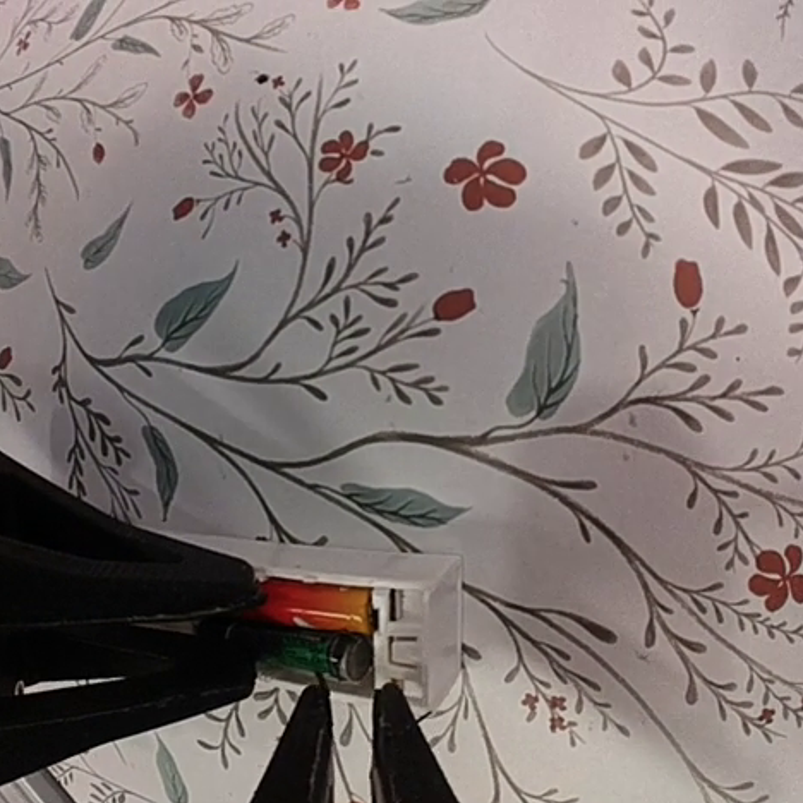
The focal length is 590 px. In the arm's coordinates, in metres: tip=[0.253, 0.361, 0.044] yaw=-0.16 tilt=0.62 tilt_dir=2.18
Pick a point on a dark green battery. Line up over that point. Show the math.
Dark green battery: pixel (342, 658)
Going straight down, the gripper lands at: (388, 667)
Gap right in the picture ~ -0.008 m
Gap up in the picture ~ 0.003 m
Picture right, in the arm's axes = (cos(yaw), sin(yaw)) = (cos(-0.16), sin(-0.16)) = (0.987, -0.159)
Picture up, in the arm's axes = (-sin(yaw), cos(yaw)) = (0.159, 0.987)
Move = gap right * picture right + gap up * picture up = -0.008 * (0.987, -0.159) + 0.003 * (0.159, 0.987) = (-0.007, 0.004) m
Target = tip + move = (0.253, 0.361) + (-0.007, 0.004) = (0.246, 0.365) m
Distance to move = sqrt((-0.007)**2 + 0.004**2) = 0.008 m
Lined up already (within 0.02 m)? 0.008 < 0.02, so yes
